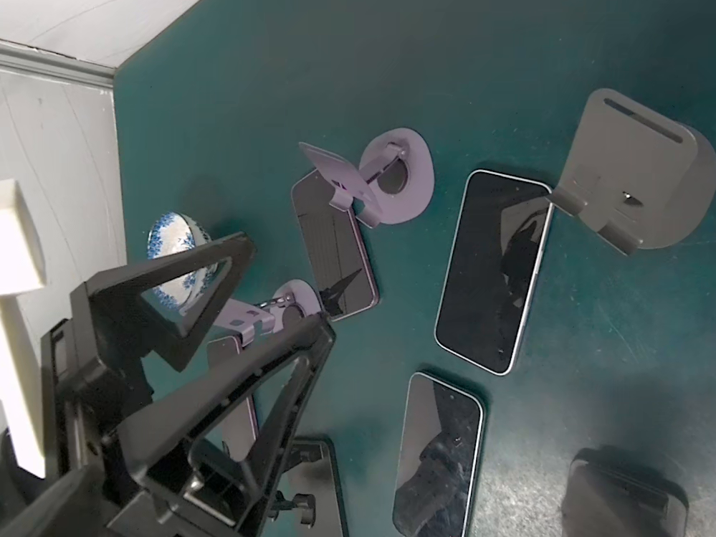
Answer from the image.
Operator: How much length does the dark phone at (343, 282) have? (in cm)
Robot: 15.0 centimeters
